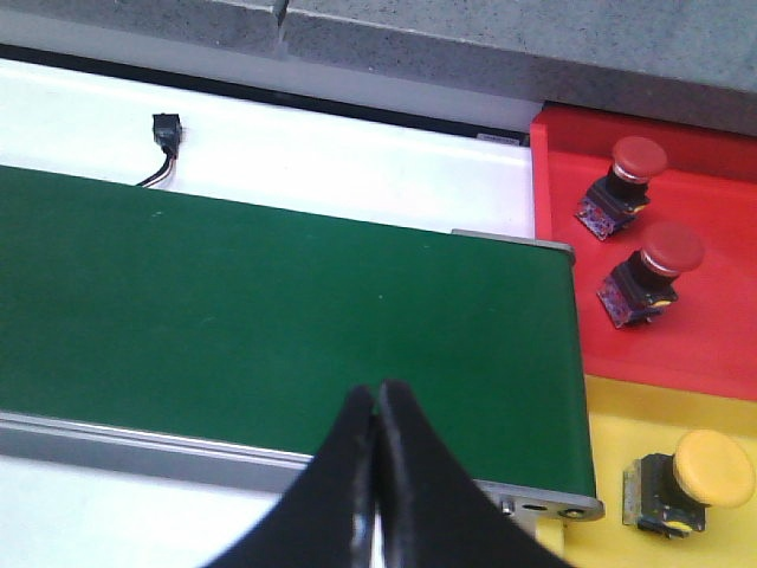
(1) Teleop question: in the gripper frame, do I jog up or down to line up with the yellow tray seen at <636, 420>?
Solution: To aim directly at the yellow tray seen at <636, 420>, the end effector must shift, in its own frame, down.
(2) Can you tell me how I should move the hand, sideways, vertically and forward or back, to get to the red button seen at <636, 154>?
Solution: It's 17.7 centimetres to the right, 0.3 centimetres up and 31.5 centimetres forward.
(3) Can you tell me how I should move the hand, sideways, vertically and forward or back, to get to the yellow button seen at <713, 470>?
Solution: It's 15.8 centimetres to the right, 11.7 centimetres down and 13.3 centimetres forward.
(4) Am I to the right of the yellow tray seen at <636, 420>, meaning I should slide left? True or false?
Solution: False
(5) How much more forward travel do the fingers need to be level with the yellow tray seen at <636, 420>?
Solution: 22.0 centimetres in the pointing direction.
